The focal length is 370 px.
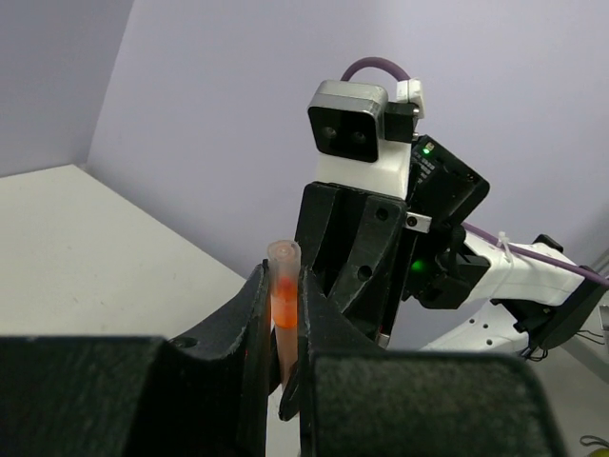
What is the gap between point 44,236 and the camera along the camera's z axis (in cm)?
61.9

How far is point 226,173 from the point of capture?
794 millimetres

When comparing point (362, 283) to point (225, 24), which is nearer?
point (362, 283)

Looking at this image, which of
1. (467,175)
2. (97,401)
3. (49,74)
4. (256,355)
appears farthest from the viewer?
(49,74)

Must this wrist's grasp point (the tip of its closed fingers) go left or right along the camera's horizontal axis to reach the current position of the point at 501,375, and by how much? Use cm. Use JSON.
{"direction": "right", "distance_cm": 2.4}

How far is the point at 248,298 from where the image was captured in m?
0.106

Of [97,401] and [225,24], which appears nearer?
[97,401]

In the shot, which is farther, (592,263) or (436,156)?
(592,263)

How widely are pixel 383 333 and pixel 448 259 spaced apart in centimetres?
11.6

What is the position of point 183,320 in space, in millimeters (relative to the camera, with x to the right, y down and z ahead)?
(-203, 151, 629)

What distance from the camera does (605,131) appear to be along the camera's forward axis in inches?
23.69

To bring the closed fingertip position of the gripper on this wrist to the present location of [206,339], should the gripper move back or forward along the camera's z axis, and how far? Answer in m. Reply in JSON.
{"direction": "back", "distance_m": 0.072}

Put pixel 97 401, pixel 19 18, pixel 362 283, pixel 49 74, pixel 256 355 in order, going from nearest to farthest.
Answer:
pixel 97 401 → pixel 256 355 → pixel 362 283 → pixel 19 18 → pixel 49 74

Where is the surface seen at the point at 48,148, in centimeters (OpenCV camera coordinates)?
(-51.6, -16.8, 74.5)

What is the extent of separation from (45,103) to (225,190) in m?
0.365

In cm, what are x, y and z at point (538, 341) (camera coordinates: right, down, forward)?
(29.8, 14.0, 46.7)

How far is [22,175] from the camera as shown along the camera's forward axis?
2.337 ft

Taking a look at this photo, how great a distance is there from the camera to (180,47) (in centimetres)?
73.3

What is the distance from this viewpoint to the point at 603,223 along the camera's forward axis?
64.5 cm

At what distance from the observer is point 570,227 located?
66.0 centimetres

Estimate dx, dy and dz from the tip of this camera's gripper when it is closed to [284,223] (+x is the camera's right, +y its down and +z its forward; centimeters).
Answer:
(-3.5, -3.4, 64.8)

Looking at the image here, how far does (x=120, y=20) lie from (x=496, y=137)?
2.435 feet

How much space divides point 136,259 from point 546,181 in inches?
29.59

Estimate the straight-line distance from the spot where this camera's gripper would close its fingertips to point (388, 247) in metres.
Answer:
0.071

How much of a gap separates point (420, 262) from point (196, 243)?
2.127 feet

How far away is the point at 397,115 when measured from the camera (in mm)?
203

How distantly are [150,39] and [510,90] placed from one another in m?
0.682
